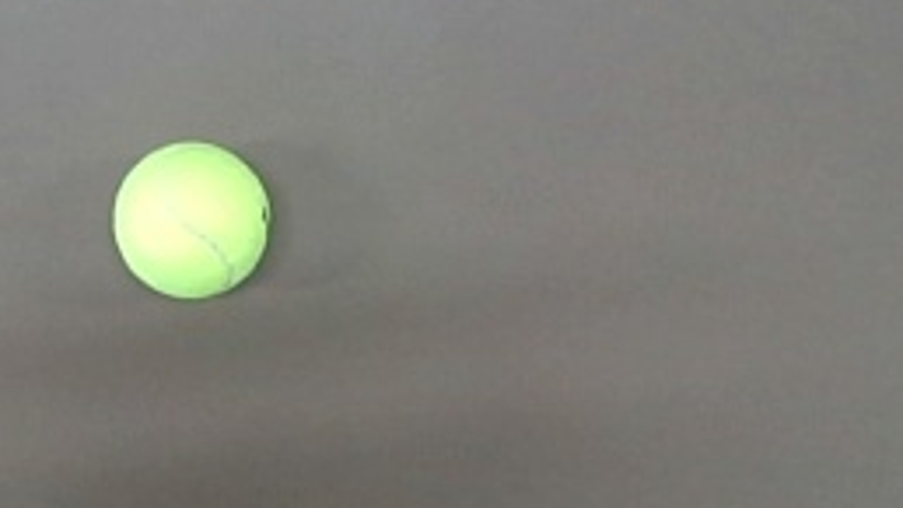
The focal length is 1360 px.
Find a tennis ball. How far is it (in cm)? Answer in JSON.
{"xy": [194, 204], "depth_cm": 54.8}
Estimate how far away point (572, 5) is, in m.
0.586
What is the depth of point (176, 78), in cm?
59.0
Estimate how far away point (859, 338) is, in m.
0.613
